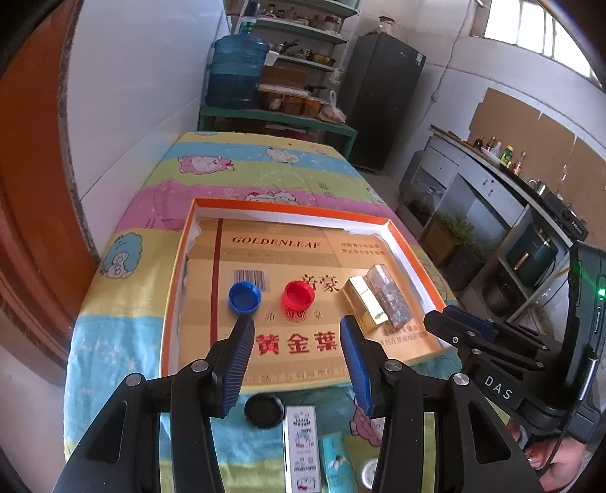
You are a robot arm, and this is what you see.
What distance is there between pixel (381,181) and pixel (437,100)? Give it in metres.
1.07 m
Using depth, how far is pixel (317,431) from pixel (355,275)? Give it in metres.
0.18 m
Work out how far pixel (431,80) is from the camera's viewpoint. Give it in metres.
1.52 m
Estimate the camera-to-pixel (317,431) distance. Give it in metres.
0.15 m
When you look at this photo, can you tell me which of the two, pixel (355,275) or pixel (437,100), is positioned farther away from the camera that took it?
Pixel (437,100)
